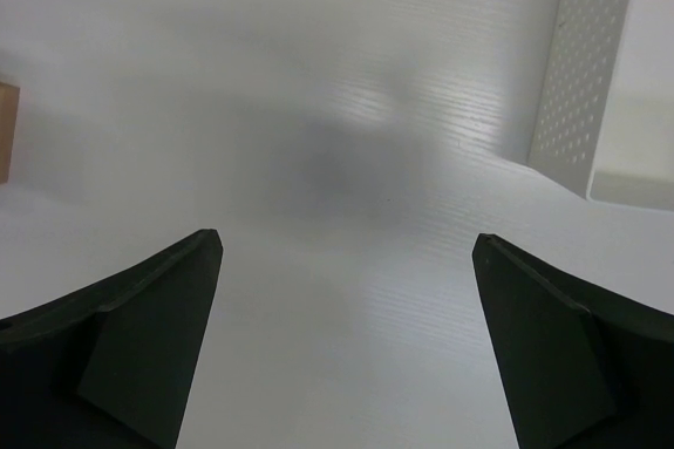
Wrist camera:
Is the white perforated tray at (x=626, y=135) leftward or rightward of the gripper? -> right
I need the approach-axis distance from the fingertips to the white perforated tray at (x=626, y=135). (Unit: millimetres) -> 132
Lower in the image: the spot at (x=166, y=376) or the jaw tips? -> the spot at (x=166, y=376)
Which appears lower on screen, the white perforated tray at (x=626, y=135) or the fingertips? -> the fingertips
